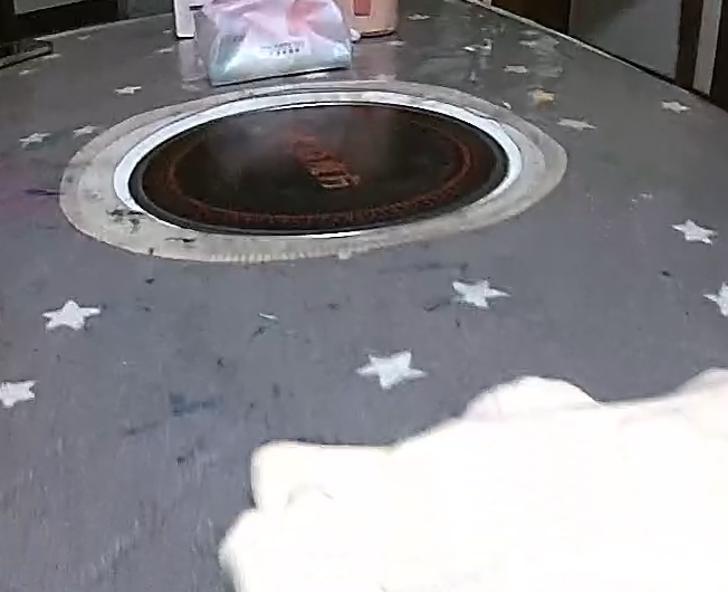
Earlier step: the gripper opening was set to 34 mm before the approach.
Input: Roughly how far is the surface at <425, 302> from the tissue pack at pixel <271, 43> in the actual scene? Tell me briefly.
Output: Estimated: 390 mm.
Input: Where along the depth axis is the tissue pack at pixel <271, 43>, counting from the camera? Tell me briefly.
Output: The depth is 667 mm.
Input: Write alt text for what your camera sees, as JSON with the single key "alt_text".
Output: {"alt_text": "A grey star-patterned tabletop with a round dark plate, a pastel plastic package behind it, and a bright white shape in the foreground."}
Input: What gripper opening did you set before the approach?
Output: 34 mm
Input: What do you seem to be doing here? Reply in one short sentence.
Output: I seem to be handling or moving close to a pale, overexposed item, though the exact task isn't clear.
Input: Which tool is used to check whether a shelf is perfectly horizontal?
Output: A spirit level
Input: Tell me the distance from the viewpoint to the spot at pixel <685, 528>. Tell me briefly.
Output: It's 211 mm away.
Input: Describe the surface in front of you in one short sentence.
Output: It is a grey surface patterned with white stars, with a round dark panel set into it.
